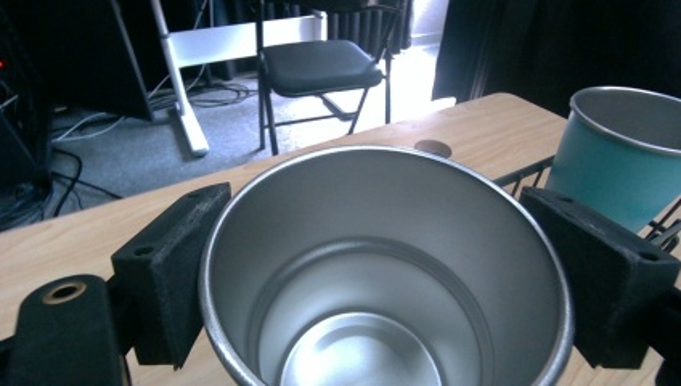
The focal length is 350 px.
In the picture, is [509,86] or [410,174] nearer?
[410,174]

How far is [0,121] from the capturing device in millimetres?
1081

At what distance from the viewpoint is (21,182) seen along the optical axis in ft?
3.992

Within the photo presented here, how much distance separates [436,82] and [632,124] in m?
1.525

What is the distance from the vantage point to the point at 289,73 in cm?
108.1

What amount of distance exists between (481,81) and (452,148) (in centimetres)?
115.2

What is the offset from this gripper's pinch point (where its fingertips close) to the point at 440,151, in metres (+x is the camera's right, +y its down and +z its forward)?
(0.124, -0.063, 0.351)

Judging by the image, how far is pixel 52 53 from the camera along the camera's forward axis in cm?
143.1

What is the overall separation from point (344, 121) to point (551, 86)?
90.1cm

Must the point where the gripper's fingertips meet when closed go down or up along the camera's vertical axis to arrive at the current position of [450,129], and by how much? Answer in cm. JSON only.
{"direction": "up", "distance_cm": 10.2}

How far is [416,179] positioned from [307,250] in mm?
37

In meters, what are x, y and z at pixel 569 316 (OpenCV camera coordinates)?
(0.041, 0.022, 0.062)

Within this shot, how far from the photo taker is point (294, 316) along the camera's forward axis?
0.103m

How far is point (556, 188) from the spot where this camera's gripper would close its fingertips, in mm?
197

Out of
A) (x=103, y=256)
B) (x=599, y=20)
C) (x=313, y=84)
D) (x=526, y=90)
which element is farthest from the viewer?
(x=526, y=90)

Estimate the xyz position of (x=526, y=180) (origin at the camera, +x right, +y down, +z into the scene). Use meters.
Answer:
(0.224, -0.015, 0.420)

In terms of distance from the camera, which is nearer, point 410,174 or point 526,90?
point 410,174

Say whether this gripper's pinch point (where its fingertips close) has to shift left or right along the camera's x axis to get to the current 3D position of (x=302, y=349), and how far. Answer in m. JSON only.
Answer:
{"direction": "left", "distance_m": 0.021}

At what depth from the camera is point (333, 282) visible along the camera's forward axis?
10.9 cm

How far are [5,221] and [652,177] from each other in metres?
1.668

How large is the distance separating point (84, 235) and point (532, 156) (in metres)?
0.528

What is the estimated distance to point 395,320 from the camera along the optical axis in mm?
112

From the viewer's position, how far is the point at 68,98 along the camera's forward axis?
1576 millimetres

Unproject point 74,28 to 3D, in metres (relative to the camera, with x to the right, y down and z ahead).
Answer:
(-1.008, -0.626, 1.311)

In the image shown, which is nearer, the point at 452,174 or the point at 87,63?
the point at 452,174

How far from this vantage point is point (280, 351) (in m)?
0.100

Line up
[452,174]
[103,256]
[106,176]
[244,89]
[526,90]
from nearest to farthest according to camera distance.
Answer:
[452,174], [103,256], [106,176], [526,90], [244,89]
